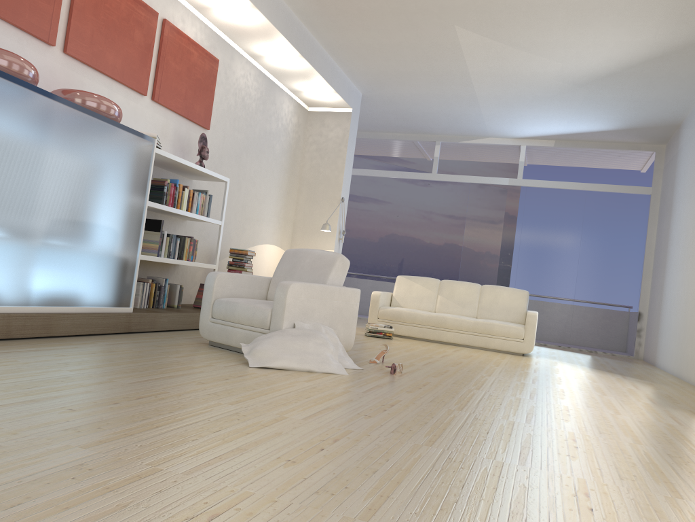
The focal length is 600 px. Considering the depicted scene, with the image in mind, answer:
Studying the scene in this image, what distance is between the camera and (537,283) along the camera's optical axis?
34.5 feet

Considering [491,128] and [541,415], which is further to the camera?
[491,128]

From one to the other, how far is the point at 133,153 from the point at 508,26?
13.9 ft

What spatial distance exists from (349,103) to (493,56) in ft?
7.74

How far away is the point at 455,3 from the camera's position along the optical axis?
6.15 metres

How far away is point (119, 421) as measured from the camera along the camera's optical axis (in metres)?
2.18

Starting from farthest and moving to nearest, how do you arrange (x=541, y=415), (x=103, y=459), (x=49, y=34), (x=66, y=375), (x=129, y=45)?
(x=129, y=45)
(x=49, y=34)
(x=541, y=415)
(x=66, y=375)
(x=103, y=459)

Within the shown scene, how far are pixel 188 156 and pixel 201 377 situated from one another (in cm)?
372

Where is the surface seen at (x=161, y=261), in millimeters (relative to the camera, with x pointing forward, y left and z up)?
(5428, 1674, -3)

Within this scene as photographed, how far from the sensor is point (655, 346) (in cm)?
886

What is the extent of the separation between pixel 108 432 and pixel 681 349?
7145 millimetres

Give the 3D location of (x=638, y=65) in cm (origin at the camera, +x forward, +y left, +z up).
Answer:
(706, -341, 229)

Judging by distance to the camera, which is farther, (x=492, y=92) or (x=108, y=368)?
(x=492, y=92)

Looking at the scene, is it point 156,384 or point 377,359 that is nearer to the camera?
point 156,384

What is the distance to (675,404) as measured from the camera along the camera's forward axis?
4679 mm

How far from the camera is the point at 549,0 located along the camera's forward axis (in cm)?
584

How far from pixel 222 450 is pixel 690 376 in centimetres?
634

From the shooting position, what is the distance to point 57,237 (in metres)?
3.97

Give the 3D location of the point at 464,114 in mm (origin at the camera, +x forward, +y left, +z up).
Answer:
(9765, -1899, 2373)

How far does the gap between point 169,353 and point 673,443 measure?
9.88 ft

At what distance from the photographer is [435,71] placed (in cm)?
804

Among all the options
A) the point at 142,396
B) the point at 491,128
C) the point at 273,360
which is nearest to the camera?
the point at 142,396

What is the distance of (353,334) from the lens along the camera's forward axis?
4812 millimetres
